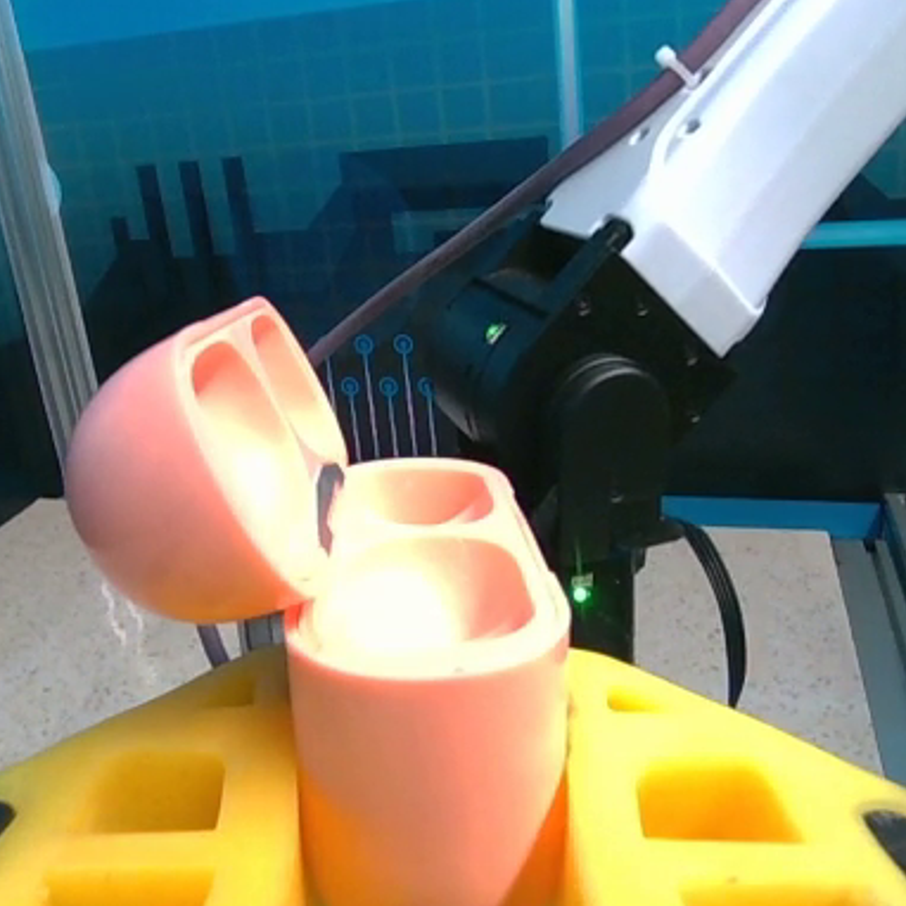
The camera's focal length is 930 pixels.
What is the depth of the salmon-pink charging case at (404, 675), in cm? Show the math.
True span ≈ 4.9 cm
Edges: (178, 335), (551, 896)
Span in pixels = √((551 - 178)² + (896 - 335)²) = 674 px
Distance from the camera = focal length · true span / span in pixels = 930 · 4.9 / 674 = 6.8 cm
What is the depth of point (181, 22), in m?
0.766
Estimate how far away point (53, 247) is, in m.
0.857
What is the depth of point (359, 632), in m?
0.068
